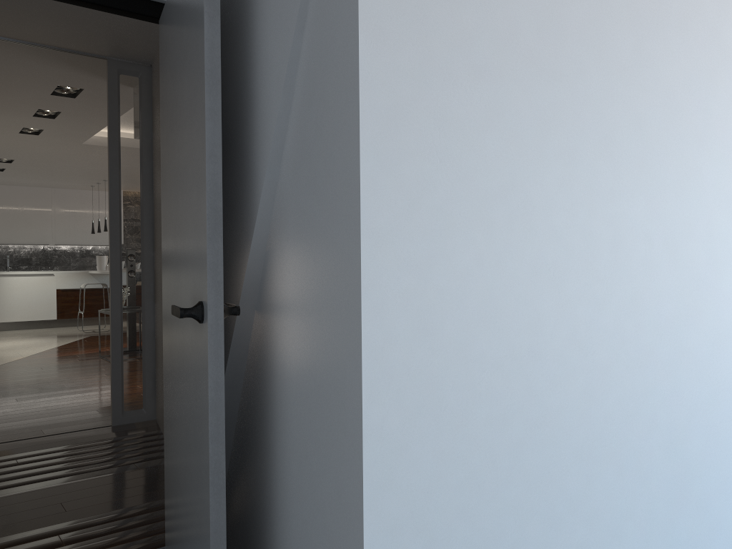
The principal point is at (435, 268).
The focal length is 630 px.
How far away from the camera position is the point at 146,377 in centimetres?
442

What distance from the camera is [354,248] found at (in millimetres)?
1215

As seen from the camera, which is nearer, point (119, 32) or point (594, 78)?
point (594, 78)

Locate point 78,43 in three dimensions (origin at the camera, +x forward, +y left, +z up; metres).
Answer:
(3.98, 2.25, 1.42)

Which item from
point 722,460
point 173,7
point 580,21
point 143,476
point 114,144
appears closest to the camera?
point 580,21

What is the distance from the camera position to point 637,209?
1.57 metres

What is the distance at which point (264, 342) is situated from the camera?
1.81m

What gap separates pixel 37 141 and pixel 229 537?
654cm

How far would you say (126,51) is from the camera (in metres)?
4.13

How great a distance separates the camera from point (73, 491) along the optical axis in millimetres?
3041

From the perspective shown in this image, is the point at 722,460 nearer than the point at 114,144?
Yes

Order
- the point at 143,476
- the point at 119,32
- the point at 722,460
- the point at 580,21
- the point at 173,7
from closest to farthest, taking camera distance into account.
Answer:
the point at 580,21, the point at 722,460, the point at 173,7, the point at 143,476, the point at 119,32

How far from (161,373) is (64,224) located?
29.5 ft

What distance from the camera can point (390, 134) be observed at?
3.99 ft

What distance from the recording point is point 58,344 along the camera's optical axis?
878 cm

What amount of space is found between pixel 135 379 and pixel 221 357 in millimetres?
3197

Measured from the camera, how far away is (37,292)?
10.9 meters

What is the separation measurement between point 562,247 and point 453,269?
0.30m

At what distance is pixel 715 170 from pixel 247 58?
1.34m

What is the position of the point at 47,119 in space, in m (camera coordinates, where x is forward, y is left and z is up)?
(6.05, 3.73, 1.43)

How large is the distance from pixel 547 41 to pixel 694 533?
1.33 meters

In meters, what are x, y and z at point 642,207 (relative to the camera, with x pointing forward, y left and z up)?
(1.58, -0.52, 0.15)
